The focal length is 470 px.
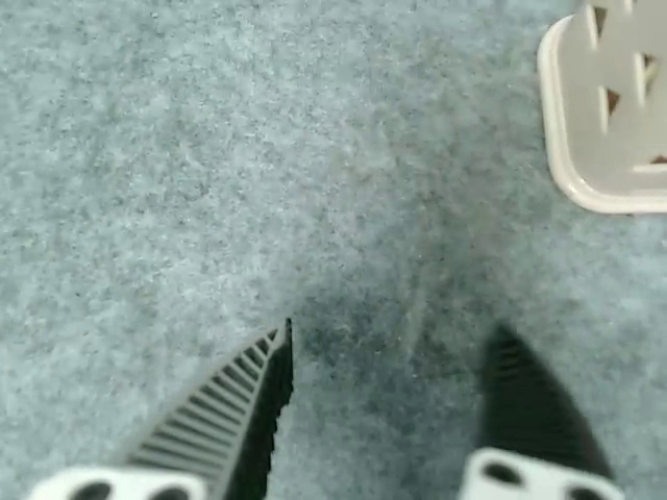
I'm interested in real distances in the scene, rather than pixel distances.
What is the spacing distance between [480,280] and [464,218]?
0.020 m

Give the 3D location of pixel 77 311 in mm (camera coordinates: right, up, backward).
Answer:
(-72, -20, -140)

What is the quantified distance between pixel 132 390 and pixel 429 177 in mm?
109

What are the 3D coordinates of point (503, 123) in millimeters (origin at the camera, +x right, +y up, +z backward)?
(58, 39, -151)

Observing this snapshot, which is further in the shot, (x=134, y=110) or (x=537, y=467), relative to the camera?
(x=134, y=110)

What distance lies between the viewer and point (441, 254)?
0.146 meters

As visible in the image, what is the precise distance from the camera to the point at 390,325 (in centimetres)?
14.3

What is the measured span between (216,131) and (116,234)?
44mm

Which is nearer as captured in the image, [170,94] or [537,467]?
[537,467]

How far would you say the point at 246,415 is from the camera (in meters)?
0.091

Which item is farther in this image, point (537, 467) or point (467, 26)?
point (467, 26)

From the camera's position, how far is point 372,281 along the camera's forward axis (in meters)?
0.144

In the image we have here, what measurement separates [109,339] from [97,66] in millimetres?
83

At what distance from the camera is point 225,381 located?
3.97 inches

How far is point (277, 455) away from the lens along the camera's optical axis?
138mm

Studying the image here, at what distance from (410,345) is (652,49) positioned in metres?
0.096

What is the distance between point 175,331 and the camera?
0.141 metres

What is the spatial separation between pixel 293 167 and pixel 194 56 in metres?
0.046

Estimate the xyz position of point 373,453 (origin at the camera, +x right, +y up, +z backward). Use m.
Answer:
(0.015, -0.061, -0.139)

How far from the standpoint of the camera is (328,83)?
14.9 centimetres

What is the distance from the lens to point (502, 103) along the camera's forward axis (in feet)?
0.498
